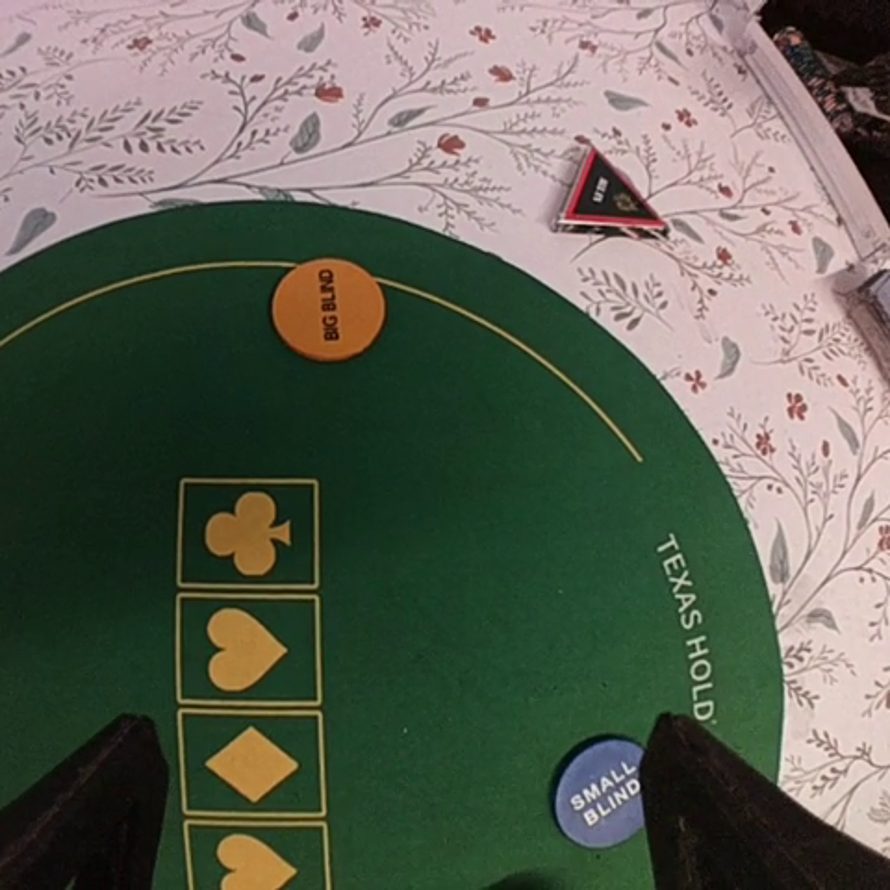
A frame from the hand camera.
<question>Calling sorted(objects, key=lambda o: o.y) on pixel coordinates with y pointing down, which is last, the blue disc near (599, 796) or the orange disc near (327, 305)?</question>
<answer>the blue disc</answer>
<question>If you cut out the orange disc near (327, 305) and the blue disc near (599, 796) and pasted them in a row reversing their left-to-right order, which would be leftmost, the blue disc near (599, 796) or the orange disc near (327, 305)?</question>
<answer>the blue disc</answer>
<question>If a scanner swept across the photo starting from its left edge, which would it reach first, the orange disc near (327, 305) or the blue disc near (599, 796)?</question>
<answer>the orange disc</answer>
